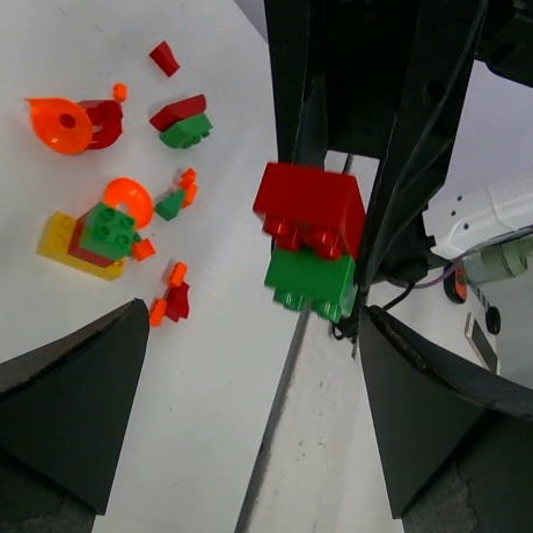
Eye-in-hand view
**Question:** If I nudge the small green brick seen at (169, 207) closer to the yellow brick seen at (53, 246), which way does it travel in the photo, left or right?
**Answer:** left

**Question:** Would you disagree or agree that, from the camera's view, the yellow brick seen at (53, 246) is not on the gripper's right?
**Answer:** agree

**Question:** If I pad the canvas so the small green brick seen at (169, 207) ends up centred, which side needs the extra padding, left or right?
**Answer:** left

